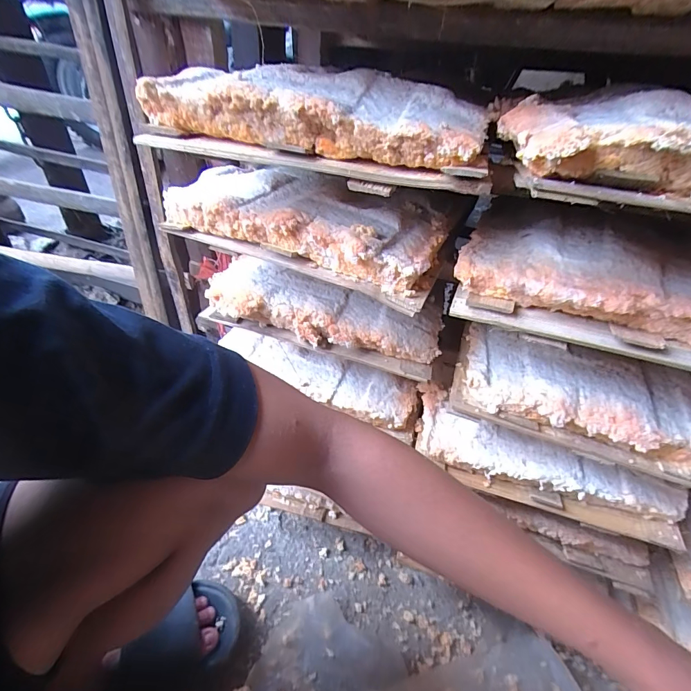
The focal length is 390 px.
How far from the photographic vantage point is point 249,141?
0.241 meters

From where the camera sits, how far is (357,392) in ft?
1.271

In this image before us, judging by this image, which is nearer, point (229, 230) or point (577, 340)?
point (577, 340)

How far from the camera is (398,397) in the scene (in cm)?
39.1

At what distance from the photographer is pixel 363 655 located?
0.480 metres

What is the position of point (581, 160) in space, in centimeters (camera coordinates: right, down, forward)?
(10.9, -8.5, 17.8)

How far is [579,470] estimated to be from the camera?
0.328 meters

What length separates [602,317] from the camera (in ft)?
0.816

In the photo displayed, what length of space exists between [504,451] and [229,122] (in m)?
0.331

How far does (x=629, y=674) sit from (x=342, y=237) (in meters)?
0.296

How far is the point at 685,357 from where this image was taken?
0.750 feet

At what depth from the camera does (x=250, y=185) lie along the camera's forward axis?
33.3 centimetres

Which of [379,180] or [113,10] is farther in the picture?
[113,10]

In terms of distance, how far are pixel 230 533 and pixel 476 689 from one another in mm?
373

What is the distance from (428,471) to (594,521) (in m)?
0.192

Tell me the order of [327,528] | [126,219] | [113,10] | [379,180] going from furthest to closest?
[327,528] → [126,219] → [113,10] → [379,180]

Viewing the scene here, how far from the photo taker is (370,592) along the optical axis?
551 millimetres

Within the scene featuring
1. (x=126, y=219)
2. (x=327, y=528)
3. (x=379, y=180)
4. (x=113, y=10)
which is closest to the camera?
(x=379, y=180)

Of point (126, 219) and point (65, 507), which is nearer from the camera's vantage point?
point (65, 507)

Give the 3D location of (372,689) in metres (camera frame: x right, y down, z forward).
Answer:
(0.032, 0.404, 0.453)

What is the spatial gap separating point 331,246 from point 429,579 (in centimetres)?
52.8

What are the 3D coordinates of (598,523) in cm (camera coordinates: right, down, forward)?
(21.5, 15.1, 32.8)
